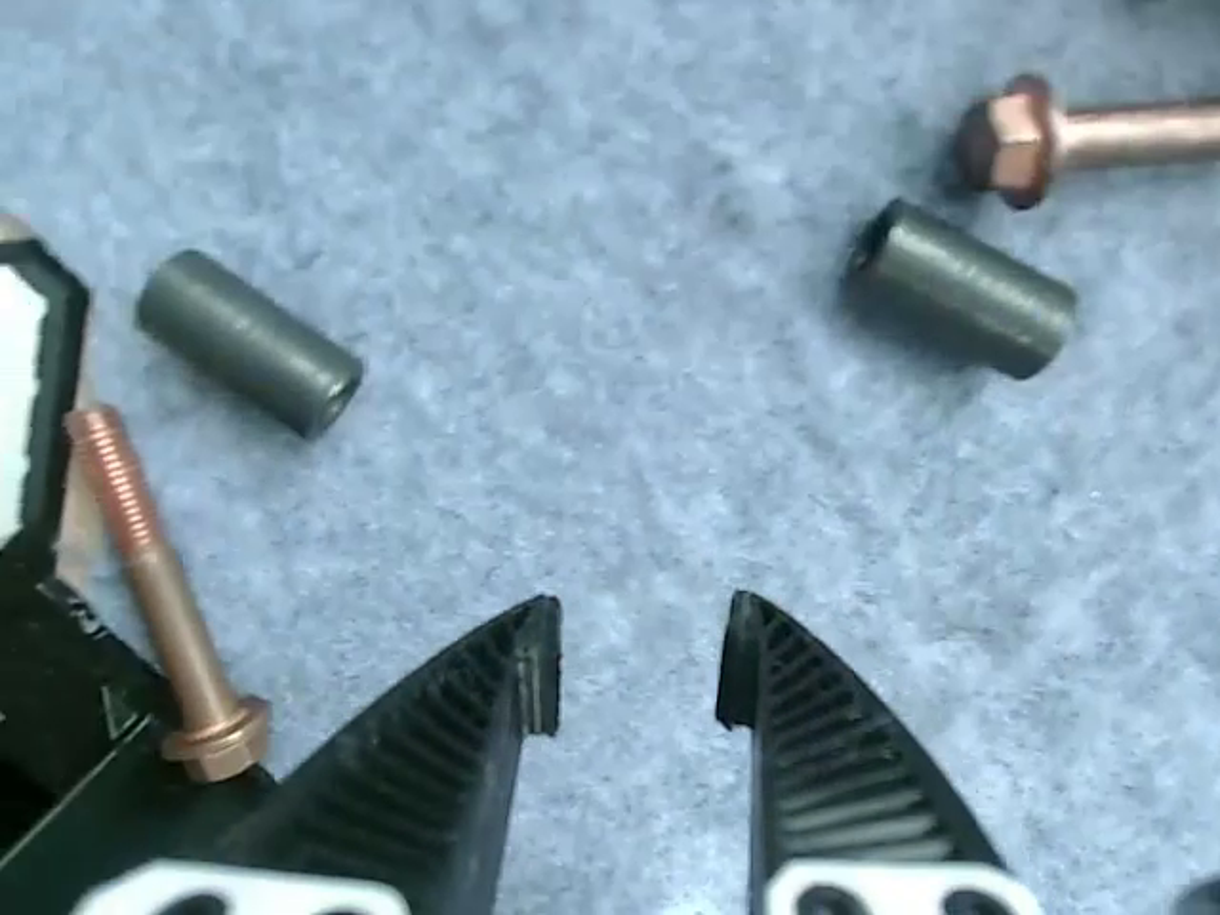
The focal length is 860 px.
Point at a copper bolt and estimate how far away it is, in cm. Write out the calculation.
Position in the image: (218, 744)
Edges: (129, 436), (229, 776)
Apparent size = √((229 − 129)² + (776 − 436)²) = 354 px
True size ≈ 6.7 cm
Depth = focal length × true size / apparent size = 860 × 6.7 / 354 = 16.3 cm
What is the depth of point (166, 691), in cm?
17.4
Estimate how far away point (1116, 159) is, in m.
0.138
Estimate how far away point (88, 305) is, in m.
0.157
